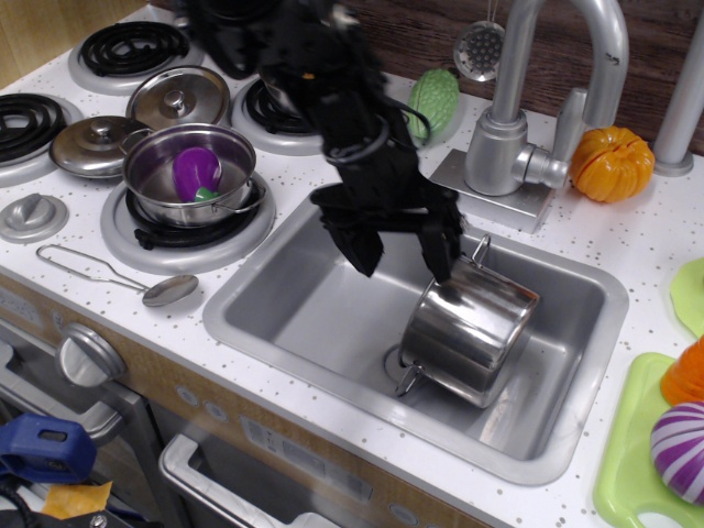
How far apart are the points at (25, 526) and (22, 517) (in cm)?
0.4
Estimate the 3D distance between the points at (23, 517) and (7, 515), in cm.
0.7
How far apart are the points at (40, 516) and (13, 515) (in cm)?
1.0
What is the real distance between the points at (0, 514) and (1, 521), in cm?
0.3
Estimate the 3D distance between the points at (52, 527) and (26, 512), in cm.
1.3
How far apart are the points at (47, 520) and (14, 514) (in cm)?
1.4
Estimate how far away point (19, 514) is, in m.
0.259
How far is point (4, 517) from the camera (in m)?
0.258
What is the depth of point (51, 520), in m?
0.257
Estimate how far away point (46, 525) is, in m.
0.256
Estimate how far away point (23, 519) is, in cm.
25.7
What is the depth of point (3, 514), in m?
0.259
